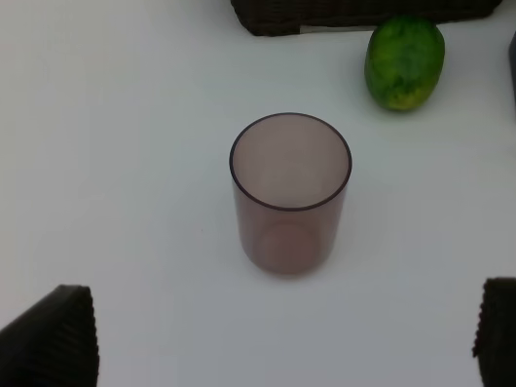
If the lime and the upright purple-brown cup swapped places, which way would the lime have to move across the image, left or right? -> left
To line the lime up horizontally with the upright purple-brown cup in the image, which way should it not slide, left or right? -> right
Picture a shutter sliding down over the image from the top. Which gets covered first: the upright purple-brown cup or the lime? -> the lime
